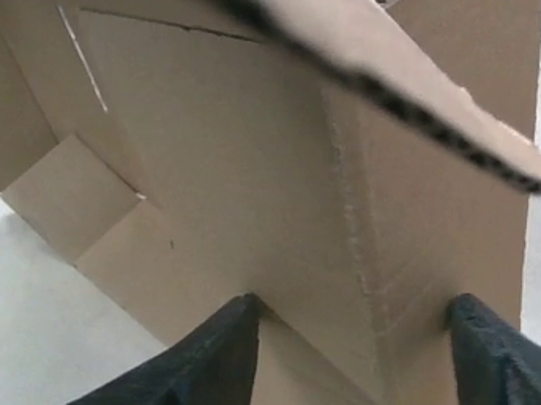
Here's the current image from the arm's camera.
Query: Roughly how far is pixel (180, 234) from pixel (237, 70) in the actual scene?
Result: 0.069 metres.
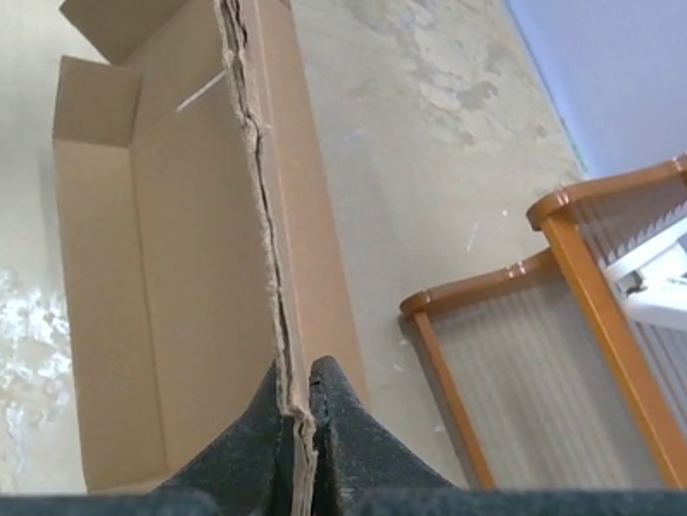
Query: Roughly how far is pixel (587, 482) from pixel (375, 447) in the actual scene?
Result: 0.486 metres.
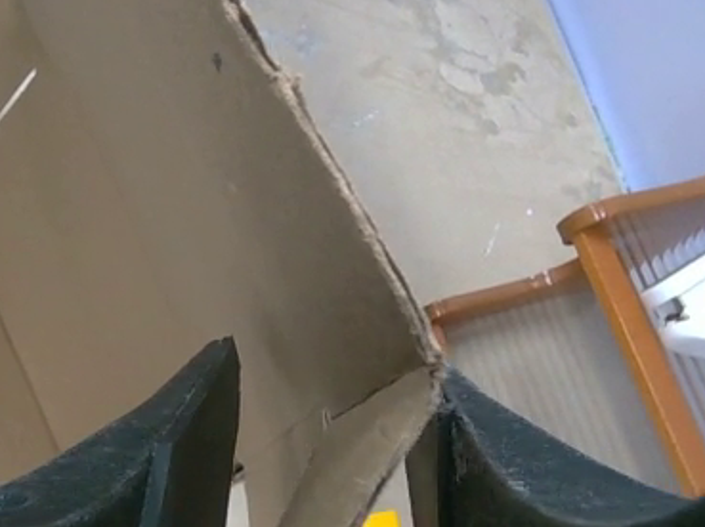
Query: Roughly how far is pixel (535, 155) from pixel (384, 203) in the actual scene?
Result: 0.149 metres.
